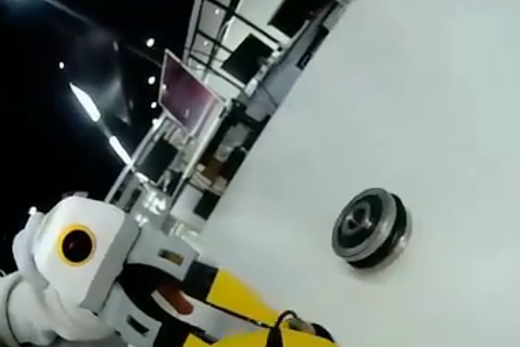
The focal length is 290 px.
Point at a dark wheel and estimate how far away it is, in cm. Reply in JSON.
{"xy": [369, 225], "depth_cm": 13.1}
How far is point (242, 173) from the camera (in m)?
0.614
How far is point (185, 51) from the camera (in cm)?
467.8
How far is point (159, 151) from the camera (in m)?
3.644
